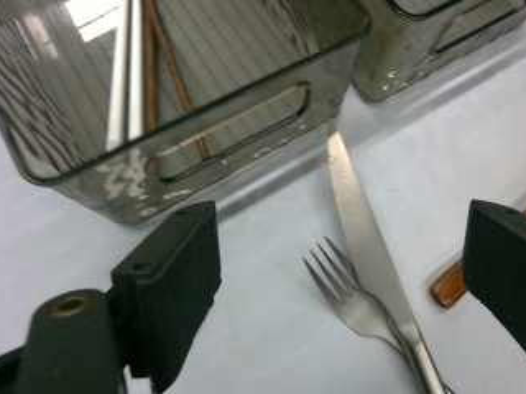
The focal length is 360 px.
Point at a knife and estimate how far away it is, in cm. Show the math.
Position in the image: (373, 263)
Endpoints: (356, 269), (388, 256)
Size in pixels = sqrt((388 - 356)^2 + (269 - 256)^2) = 35 px
Real size: about 1.8 cm
Distance = focal length * real size / size in pixels = 360 * 1.8 / 35 = 18.5 cm
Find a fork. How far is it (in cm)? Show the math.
Position in the image: (359, 307)
Endpoints: (339, 316), (368, 294)
Size in pixels = sqrt((368 - 339)^2 + (316 - 294)^2) = 36 px
Real size: about 2.0 cm
Distance = focal length * real size / size in pixels = 360 * 2.0 / 36 = 20.0 cm
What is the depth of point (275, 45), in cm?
24.1
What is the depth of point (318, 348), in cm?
18.9
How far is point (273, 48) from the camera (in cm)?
24.0
